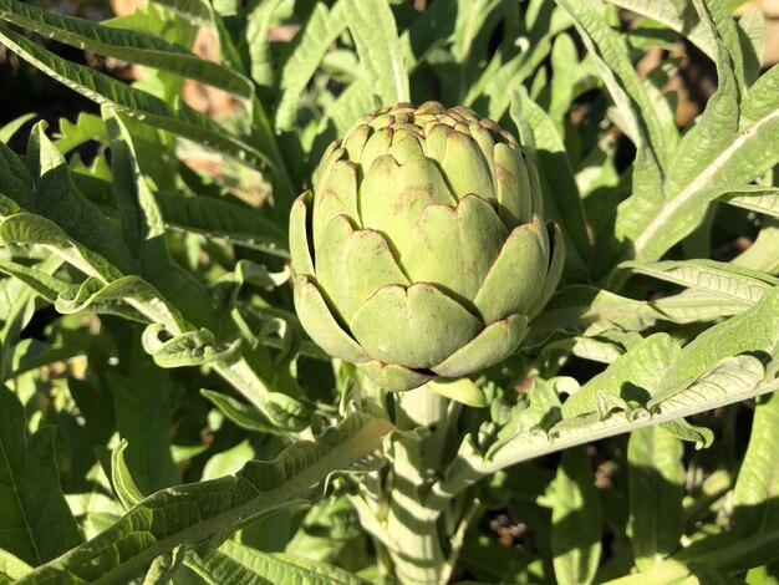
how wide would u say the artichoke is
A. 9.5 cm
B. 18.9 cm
A
